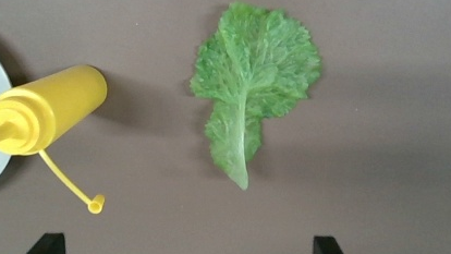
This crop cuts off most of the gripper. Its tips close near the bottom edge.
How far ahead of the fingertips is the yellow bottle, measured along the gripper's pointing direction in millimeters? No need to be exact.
Approx. 121 mm.
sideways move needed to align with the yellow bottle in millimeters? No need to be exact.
Just about 111 mm left.
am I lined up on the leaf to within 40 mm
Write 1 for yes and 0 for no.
0
